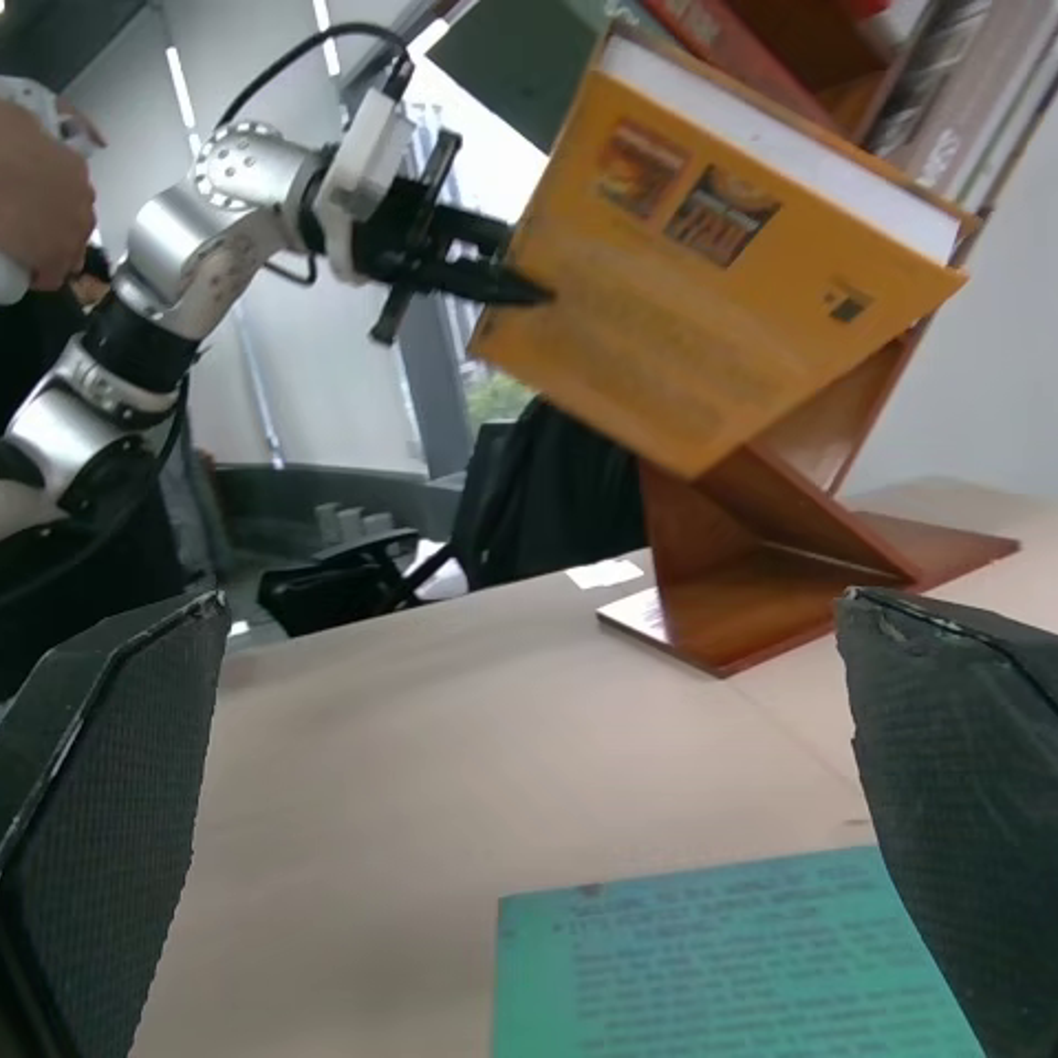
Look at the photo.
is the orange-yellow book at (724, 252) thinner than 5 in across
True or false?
false
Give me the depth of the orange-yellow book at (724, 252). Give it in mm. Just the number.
386
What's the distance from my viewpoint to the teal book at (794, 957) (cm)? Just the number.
30
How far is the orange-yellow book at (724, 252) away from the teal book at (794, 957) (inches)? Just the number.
11
